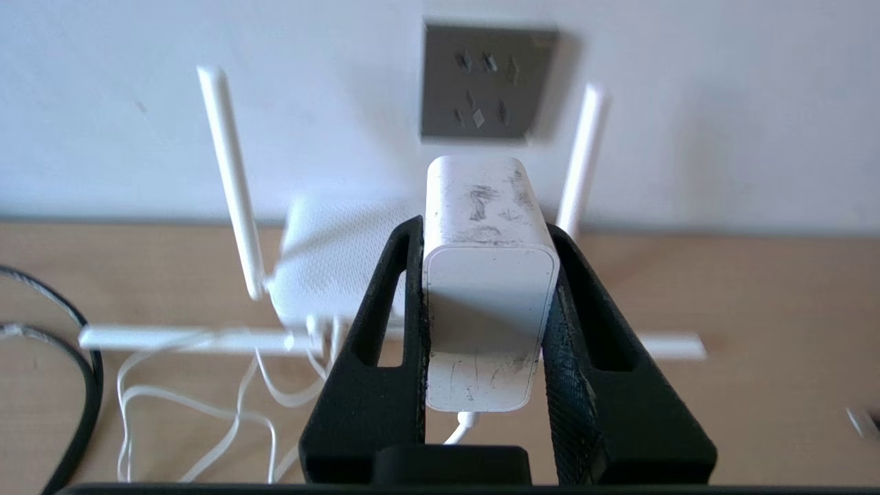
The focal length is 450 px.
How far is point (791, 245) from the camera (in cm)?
41.1
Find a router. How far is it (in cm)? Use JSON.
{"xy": [330, 255], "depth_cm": 34.7}
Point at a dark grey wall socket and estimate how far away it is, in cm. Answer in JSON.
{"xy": [485, 82], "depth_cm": 31.0}
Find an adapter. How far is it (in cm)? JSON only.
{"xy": [490, 296], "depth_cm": 10.0}
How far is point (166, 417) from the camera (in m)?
0.30
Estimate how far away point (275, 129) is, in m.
0.34
